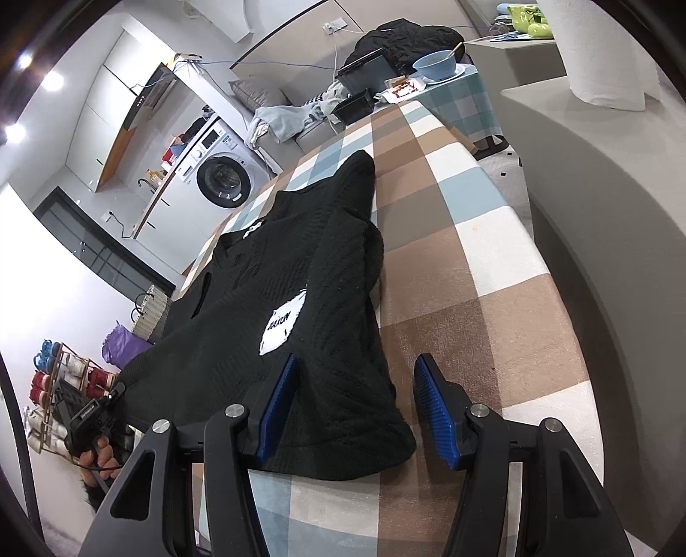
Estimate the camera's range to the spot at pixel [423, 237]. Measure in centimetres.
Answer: That's 18.9cm.
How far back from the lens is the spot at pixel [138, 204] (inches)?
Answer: Looks like 87.6in.
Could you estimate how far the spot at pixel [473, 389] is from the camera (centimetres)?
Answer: Roughly 11.3cm.
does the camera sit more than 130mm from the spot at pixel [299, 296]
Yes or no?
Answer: Yes
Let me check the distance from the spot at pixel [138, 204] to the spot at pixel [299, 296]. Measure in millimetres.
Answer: The distance is about 3456mm.
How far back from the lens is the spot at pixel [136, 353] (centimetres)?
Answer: About 121.4cm from the camera.
